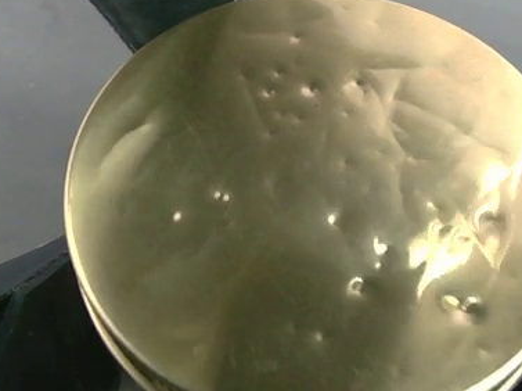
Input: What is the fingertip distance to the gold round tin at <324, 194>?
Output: about 0.069 m
